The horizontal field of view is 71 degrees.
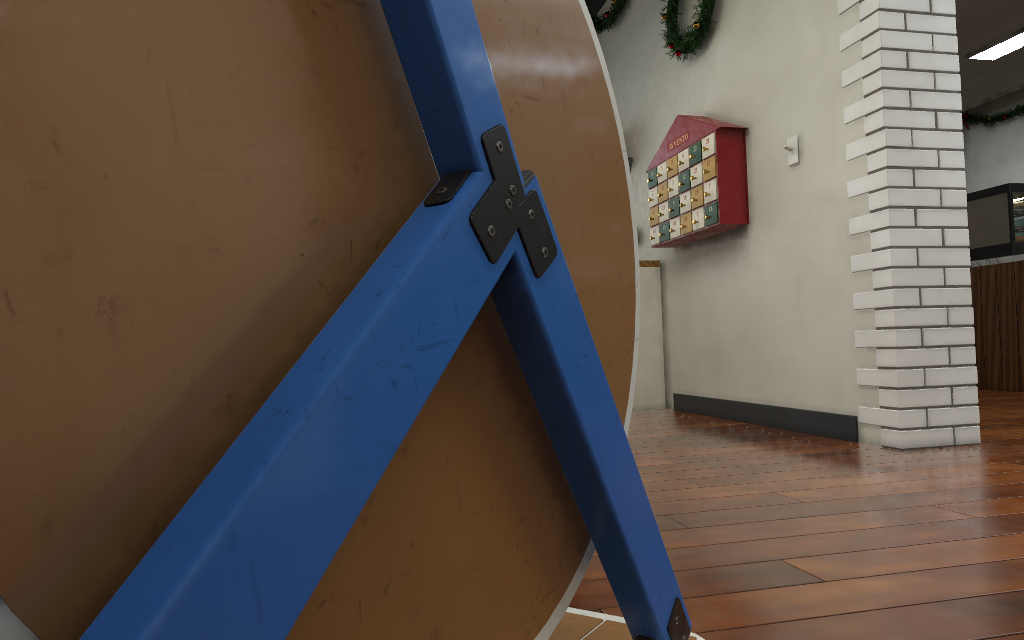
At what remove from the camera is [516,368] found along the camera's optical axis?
0.463 metres

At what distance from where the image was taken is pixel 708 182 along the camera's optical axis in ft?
11.320

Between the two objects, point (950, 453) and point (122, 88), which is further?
point (950, 453)

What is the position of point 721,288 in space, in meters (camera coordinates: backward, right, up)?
(-3.666, 1.074, 0.161)

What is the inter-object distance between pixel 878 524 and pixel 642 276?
9.448 feet

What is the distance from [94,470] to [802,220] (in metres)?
3.116

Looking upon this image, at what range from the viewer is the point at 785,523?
1.554m

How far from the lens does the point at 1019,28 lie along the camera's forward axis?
585.7 cm

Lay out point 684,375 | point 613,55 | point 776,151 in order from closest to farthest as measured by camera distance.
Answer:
point 776,151 < point 684,375 < point 613,55

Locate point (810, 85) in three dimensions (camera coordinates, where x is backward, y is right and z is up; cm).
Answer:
(-293.0, 122.3, 96.1)

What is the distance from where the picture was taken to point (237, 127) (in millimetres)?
291

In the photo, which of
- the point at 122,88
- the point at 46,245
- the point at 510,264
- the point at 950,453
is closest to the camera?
the point at 46,245

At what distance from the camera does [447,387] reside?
400 mm

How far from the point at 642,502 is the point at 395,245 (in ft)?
0.951

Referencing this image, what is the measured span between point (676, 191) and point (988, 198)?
2729 millimetres

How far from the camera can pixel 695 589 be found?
3.803 ft

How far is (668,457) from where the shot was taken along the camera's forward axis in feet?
8.210

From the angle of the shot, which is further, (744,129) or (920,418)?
(744,129)

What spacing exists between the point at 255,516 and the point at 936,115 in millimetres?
2957

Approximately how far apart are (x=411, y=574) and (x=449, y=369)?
0.110 metres

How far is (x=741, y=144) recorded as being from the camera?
3.411 meters

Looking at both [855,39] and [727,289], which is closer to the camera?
[855,39]

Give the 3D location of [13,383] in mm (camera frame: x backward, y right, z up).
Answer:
(-218, -152, -19)
